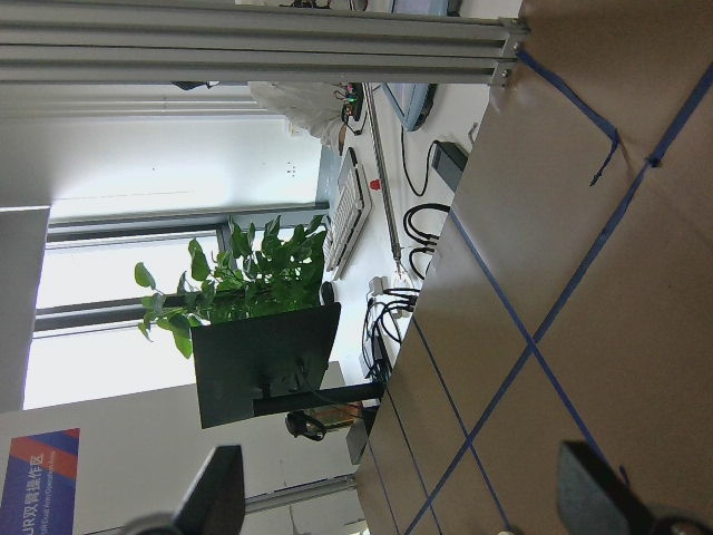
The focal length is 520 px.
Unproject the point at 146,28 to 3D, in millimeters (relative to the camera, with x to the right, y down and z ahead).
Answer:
(-180, -203, 438)

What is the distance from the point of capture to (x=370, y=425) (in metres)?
1.288

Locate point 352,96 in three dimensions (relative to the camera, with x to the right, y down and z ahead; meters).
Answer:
(-0.015, -0.420, 1.273)

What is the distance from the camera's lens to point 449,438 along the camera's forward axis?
827 millimetres

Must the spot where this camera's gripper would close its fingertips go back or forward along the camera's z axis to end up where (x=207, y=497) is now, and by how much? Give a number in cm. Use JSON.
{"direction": "back", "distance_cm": 4.4}

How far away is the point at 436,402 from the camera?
33.82 inches

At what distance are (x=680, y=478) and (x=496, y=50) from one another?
1.434 feet

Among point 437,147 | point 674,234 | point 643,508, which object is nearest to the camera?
point 643,508

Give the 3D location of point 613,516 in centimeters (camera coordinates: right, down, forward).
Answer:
(5.6, 5.5, 11.3)

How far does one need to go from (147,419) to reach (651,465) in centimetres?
263.5

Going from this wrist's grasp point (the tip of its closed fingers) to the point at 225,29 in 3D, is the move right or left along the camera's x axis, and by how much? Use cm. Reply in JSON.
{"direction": "left", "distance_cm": 12.9}

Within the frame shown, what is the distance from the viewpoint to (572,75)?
491 mm

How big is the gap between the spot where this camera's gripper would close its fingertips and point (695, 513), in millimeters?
388

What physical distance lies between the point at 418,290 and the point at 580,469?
0.853 m

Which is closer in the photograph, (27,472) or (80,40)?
(80,40)

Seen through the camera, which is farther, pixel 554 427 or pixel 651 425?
pixel 554 427

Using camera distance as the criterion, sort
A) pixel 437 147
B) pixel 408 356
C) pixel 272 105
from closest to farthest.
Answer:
pixel 437 147, pixel 408 356, pixel 272 105

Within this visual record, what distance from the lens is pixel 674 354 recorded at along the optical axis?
0.416 meters

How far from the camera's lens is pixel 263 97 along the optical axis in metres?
1.663

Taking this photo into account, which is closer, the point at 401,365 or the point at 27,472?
the point at 401,365

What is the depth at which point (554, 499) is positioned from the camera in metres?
0.586

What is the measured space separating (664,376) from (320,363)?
3.032 feet

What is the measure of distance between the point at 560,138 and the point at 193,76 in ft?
1.169

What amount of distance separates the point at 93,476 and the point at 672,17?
9.058 feet

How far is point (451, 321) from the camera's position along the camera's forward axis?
2.544ft

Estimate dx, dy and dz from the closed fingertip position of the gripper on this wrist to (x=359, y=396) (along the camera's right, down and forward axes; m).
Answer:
(-0.011, 0.260, 1.118)

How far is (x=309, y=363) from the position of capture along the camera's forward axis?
4.112 feet
